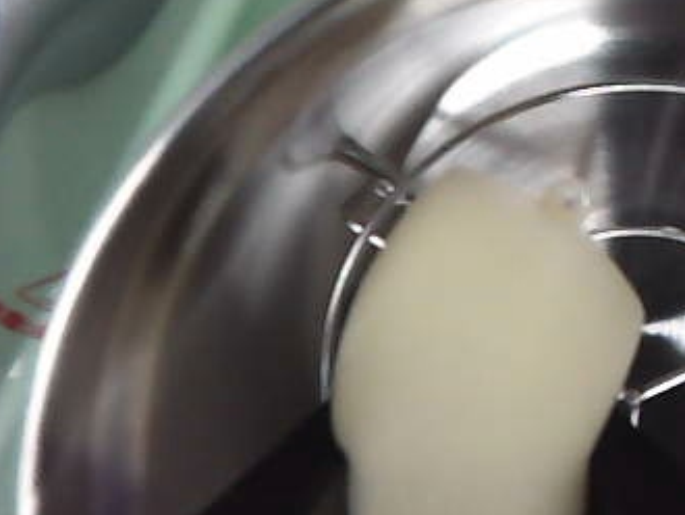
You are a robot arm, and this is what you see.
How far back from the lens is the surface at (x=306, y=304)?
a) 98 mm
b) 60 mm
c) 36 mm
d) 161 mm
d
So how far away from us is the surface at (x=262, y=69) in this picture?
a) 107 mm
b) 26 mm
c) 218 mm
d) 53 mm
a
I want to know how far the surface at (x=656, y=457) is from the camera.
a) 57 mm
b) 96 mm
b
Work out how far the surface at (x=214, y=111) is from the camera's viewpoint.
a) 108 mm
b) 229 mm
a
